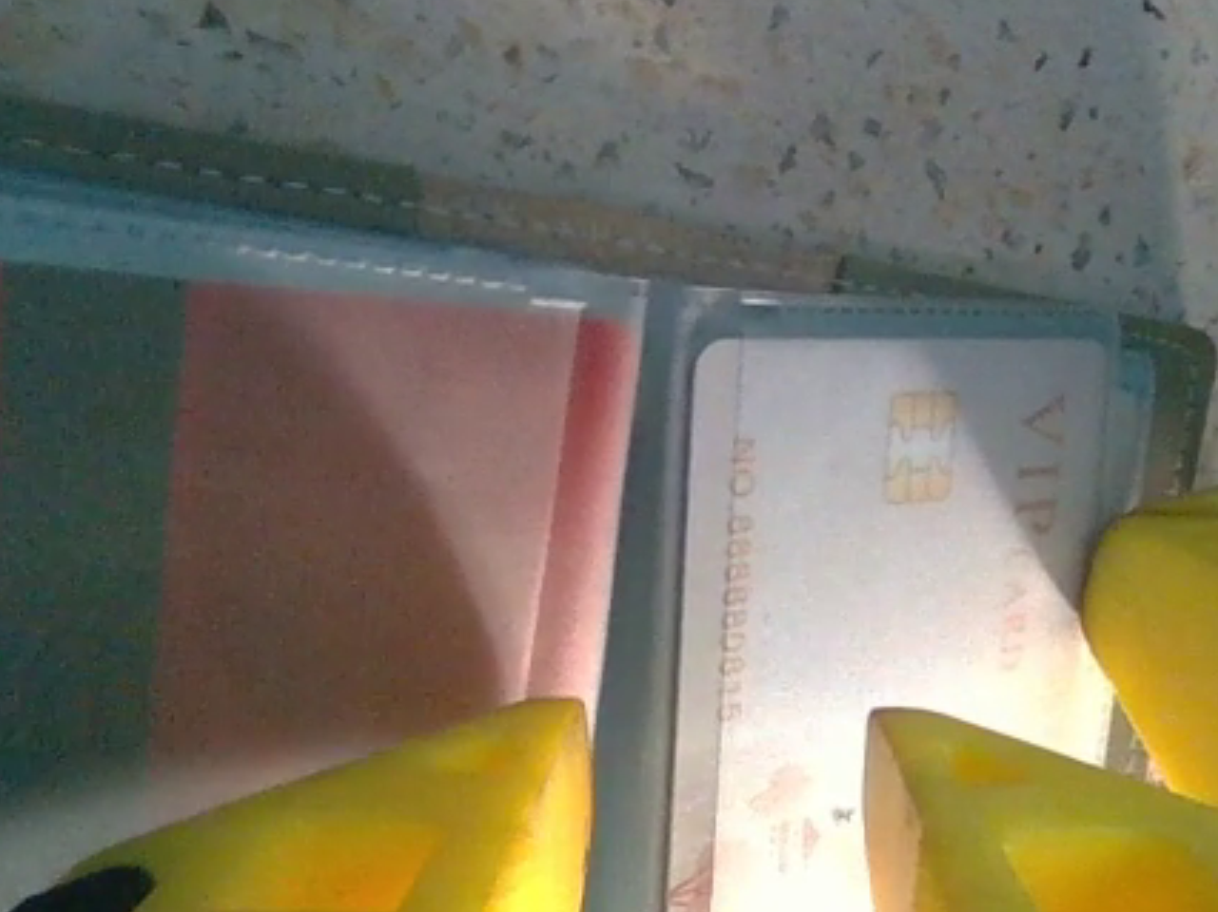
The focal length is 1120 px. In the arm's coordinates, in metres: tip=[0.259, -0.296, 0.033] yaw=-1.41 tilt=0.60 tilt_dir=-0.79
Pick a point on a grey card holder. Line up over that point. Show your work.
Grey card holder: at (141, 161)
Going straight down, the gripper lands at: (663, 708)
Error right in the image ~ -0.040 m
Error up in the image ~ 0.050 m
Image right, in the arm's axes = (cos(yaw), sin(yaw)) = (cos(-1.41), sin(-1.41)) = (0.160, -0.987)
Image up, in the arm's axes = (-sin(yaw), cos(yaw)) = (0.987, 0.160)
Move = error right * image right + error up * image up = -0.040 * (0.160, -0.987) + 0.050 * (0.987, 0.160) = (0.043, 0.047) m
New position = tip + move = (0.259, -0.296) + (0.043, 0.047) = (0.302, -0.249) m
Distance to move = sqrt(0.043**2 + 0.047**2) = 0.064 m
Lined up already (within 0.02 m)? 0.064 >= 0.02, so no
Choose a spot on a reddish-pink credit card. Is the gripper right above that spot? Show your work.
Reddish-pink credit card: at (229, 531)
Going straight down, the gripper lands at: (663, 708)
Error right in the image ~ -0.037 m
Error up in the image ~ 0.023 m
Image right, in the arm's axes = (cos(yaw), sin(yaw)) = (cos(-1.41), sin(-1.41)) = (0.160, -0.987)
Image up, in the arm's axes = (-sin(yaw), cos(yaw)) = (0.987, 0.160)
Move = error right * image right + error up * image up = -0.037 * (0.160, -0.987) + 0.023 * (0.987, 0.160) = (0.017, 0.040) m
New position = tip + move = (0.259, -0.296) + (0.017, 0.040) = (0.276, -0.256) m
Distance to move = sqrt(0.017**2 + 0.040**2) = 0.043 m
Lined up (within 0.02 m)? 0.043 >= 0.02, so no
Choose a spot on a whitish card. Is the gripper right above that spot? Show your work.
Whitish card: at (914, 562)
Going straight down, the gripper lands at: (663, 708)
Error right in the image ~ 0.029 m
Error up in the image ~ 0.009 m
Image right, in the arm's axes = (cos(yaw), sin(yaw)) = (cos(-1.41), sin(-1.41)) = (0.160, -0.987)
Image up, in the arm's axes = (-sin(yaw), cos(yaw)) = (0.987, 0.160)
Move = error right * image right + error up * image up = 0.029 * (0.160, -0.987) + 0.009 * (0.987, 0.160) = (0.014, -0.027) m
New position = tip + move = (0.259, -0.296) + (0.014, -0.027) = (0.273, -0.323) m
Distance to move = sqrt(0.014**2 + (-0.027)**2) = 0.030 m
Lined up (within 0.02 m)? 0.030 >= 0.02, so no
